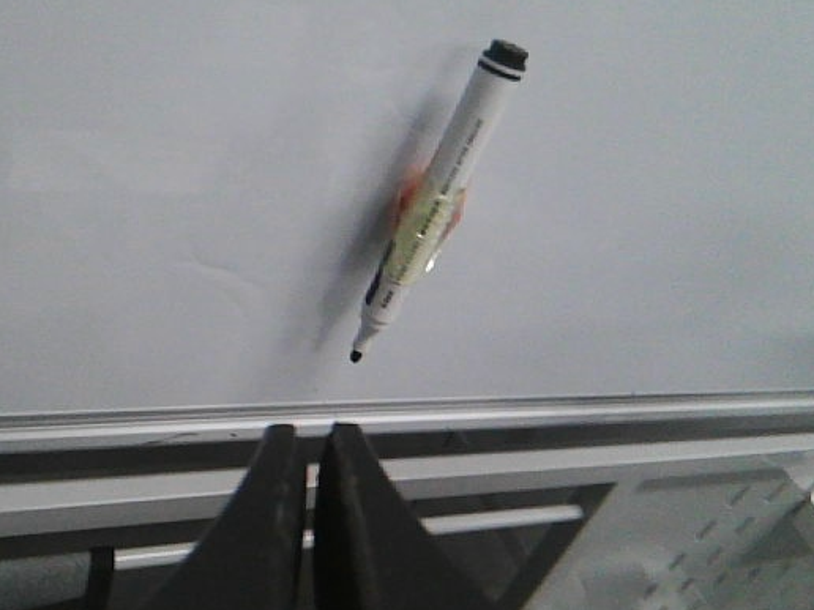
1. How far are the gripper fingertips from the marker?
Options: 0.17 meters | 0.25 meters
0.17 meters
